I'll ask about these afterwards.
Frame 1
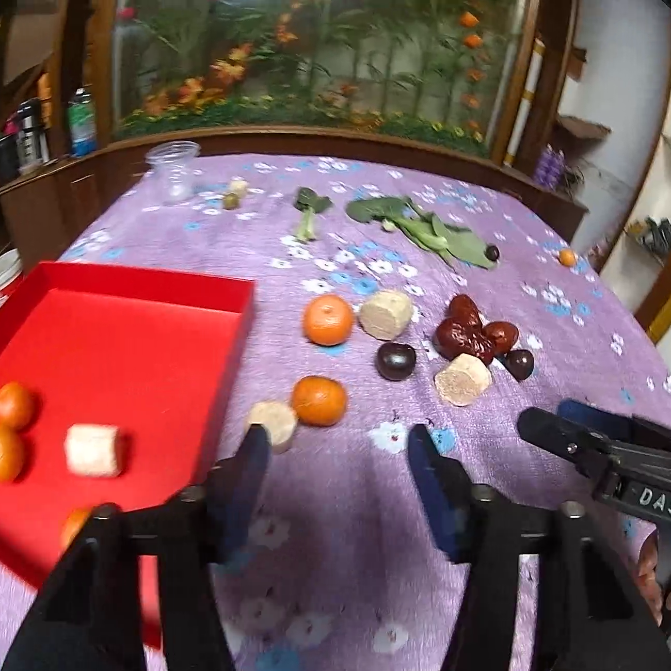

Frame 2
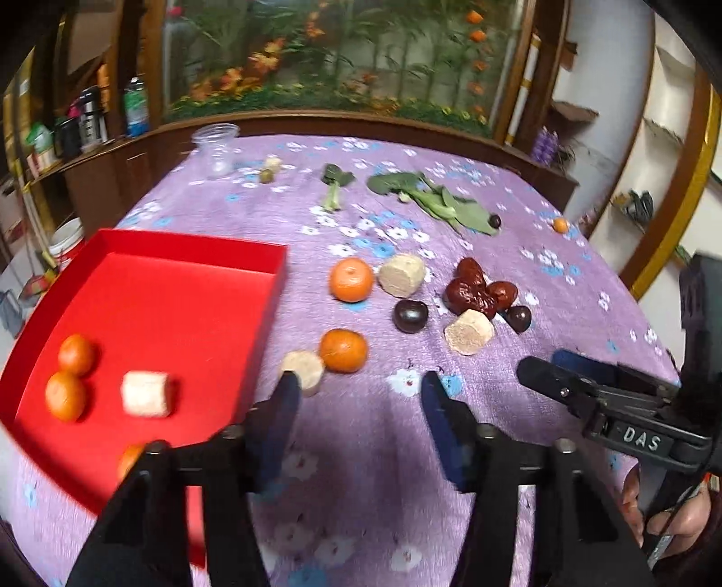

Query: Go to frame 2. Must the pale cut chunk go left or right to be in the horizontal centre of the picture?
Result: Left.
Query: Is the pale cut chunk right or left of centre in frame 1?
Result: Right.
